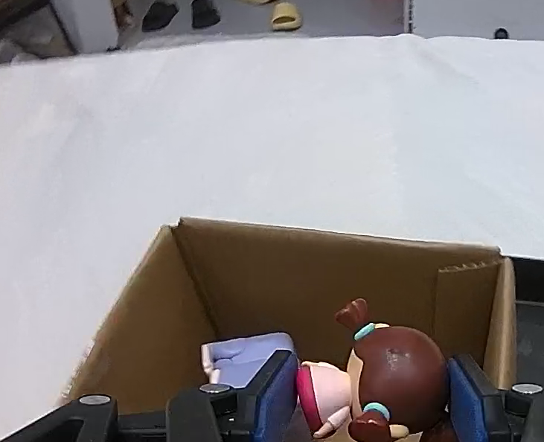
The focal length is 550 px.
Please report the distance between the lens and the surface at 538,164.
40.5 centimetres
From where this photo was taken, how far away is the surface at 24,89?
72.7 centimetres
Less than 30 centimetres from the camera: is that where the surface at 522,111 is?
no
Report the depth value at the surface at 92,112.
61.2 centimetres
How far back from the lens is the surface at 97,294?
37.6 centimetres
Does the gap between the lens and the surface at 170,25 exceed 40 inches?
yes
